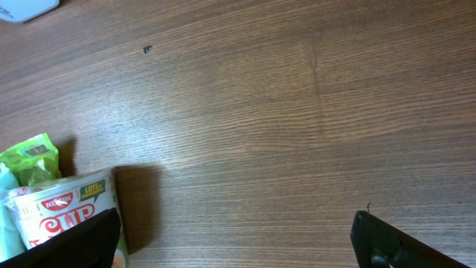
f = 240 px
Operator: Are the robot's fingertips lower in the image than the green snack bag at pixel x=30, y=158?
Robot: Yes.
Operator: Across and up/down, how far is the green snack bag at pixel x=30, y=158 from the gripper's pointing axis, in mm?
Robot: Go 243 mm left and 73 mm down.
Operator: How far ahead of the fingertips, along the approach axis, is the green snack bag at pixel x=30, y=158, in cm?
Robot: Approximately 17.0 cm.
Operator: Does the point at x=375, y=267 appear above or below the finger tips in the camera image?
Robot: In the camera image, the point at x=375, y=267 is below the finger tips.
